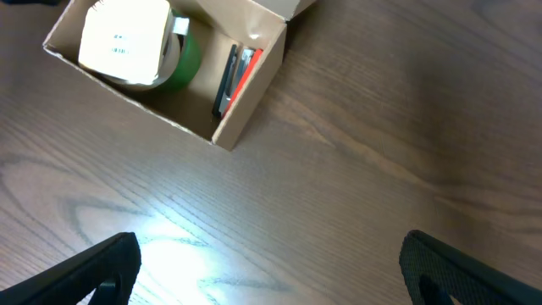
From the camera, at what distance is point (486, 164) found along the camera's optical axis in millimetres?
343

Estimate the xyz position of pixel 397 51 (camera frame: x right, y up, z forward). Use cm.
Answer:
(16.9, 13.1, 35.8)

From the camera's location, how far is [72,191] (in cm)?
34.6

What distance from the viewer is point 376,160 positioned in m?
0.345

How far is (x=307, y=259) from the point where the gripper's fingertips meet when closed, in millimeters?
265

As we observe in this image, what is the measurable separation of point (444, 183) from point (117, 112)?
426 millimetres

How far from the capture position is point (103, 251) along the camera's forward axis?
0.259 feet

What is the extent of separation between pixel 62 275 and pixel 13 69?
433mm

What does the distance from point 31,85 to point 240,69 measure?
0.279 m

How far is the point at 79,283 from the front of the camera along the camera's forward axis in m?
0.068

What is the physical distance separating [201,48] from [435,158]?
331 millimetres

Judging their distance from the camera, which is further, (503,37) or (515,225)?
(503,37)

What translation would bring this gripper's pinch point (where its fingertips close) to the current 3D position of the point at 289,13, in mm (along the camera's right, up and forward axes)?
(19, 161, 157)

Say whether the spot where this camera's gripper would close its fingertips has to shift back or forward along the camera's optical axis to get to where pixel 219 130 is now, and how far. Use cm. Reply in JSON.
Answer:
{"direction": "forward", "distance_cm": 14.8}

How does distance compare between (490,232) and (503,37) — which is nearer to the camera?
(490,232)

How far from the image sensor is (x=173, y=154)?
1.144 ft

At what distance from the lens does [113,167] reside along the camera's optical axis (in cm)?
34.8

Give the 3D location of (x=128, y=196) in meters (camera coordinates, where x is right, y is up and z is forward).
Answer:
(-0.177, -0.056, 0.345)

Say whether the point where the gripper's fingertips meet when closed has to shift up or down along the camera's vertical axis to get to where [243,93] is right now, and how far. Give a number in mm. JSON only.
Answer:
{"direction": "up", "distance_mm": 87}

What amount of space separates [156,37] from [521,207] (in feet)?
1.511

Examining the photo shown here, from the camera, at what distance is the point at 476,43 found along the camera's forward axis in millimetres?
358

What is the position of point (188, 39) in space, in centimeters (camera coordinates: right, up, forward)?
(-8.9, 12.5, 30.5)

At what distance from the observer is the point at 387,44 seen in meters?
0.359
